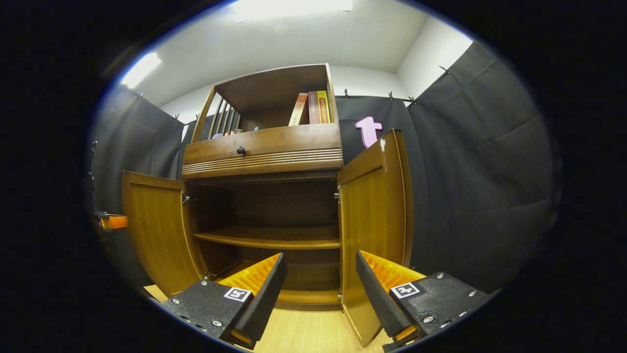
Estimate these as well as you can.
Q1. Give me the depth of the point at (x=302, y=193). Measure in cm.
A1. It's about 83.6 centimetres away.

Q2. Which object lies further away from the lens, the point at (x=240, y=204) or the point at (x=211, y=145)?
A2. The point at (x=240, y=204) is further.

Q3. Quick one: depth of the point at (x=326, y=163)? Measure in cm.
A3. Approximately 41.4 centimetres.

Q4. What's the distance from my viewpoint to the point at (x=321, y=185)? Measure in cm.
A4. 83.4 centimetres from the camera.

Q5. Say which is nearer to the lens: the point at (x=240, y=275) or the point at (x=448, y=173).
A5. It's the point at (x=240, y=275).

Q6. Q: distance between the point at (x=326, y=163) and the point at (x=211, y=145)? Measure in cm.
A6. Estimated: 39.4 centimetres.

